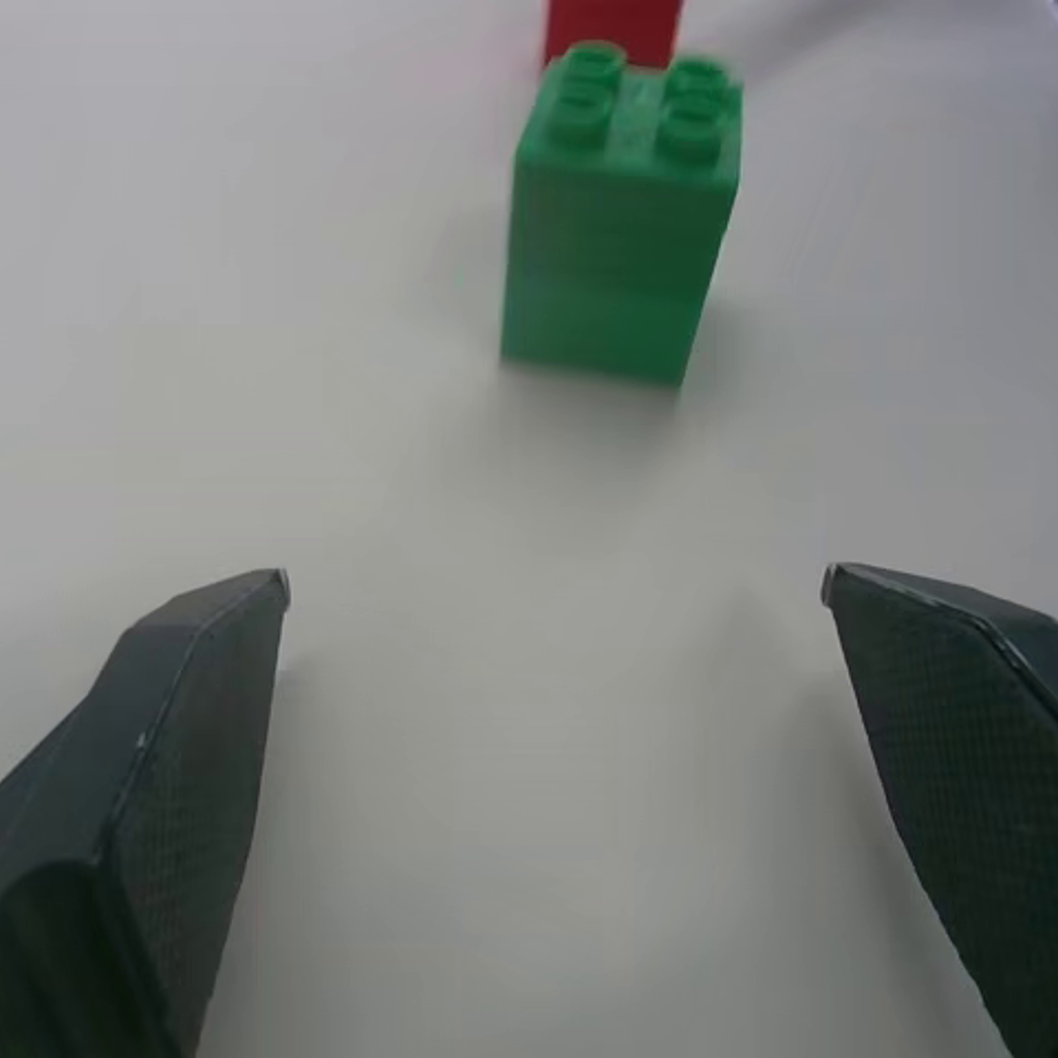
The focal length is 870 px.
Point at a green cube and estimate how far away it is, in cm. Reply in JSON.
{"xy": [627, 153], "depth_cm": 12.3}
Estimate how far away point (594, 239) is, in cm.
12.8
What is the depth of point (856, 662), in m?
0.092
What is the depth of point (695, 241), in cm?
12.5
